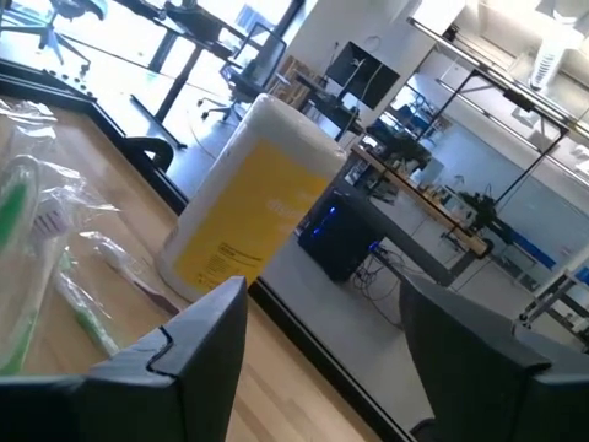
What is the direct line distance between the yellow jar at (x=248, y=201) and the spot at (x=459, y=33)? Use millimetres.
The distance is about 5315 mm.
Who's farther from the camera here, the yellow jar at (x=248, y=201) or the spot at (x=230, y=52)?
The spot at (x=230, y=52), I'd say.
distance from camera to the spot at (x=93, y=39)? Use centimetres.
Somewhere near 319.1 cm.
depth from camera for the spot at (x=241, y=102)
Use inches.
About 147.1 in from the camera.
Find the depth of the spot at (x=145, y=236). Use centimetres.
Roughly 45.8 cm.
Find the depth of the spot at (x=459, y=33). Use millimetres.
Its depth is about 4755 mm.
